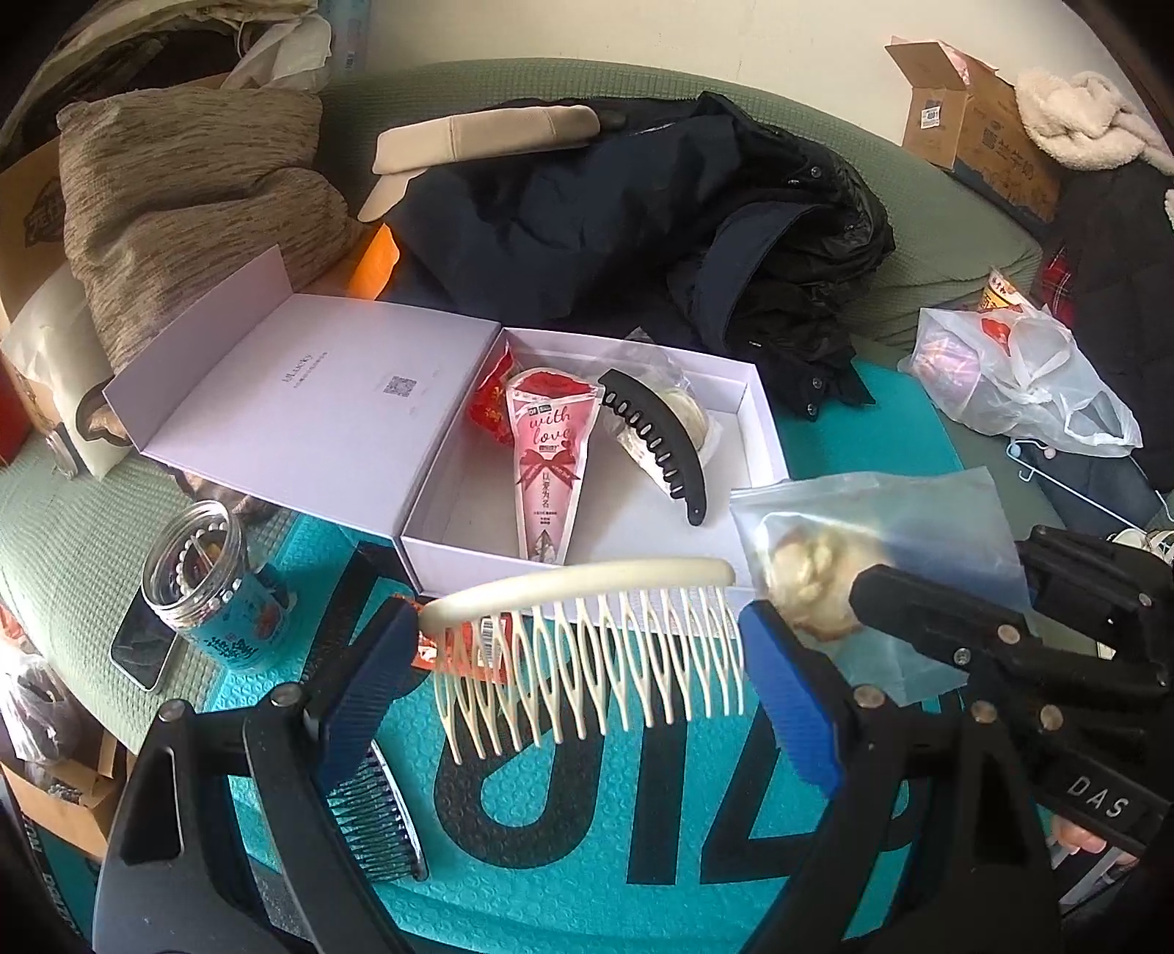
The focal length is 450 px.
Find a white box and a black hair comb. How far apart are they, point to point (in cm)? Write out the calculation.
White box: pixel (258, 392), depth ≈ 26.2 cm
Black hair comb: pixel (654, 422), depth ≈ 31.6 cm
Difference in the image plane ≈ 28.4 cm
Depth difference = 31.6 - 26.2 = 5.4 cm
Distance = sqrt(difference in the image plane^2 + depth difference^2) = sqrt(28.4^2 + 5.4^2) = 28.9 cm
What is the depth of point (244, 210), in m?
0.276
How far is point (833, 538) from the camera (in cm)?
11.1
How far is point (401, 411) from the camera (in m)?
0.275
